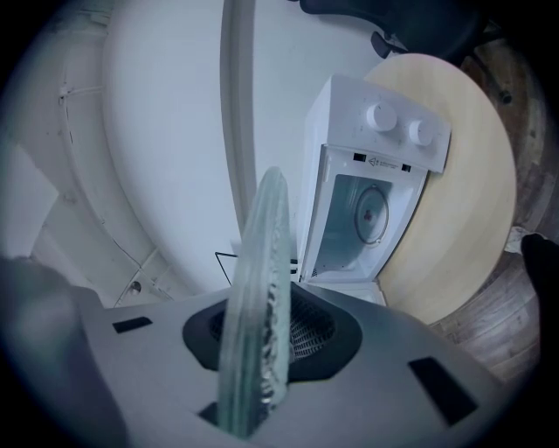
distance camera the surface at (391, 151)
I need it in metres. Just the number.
0.145
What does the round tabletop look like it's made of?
Light-coloured wood
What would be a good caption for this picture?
A gripper's wrist camera looks toward an open white microwave on a round wooden table.
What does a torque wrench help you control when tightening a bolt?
How tightly it's turned
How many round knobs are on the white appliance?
Two
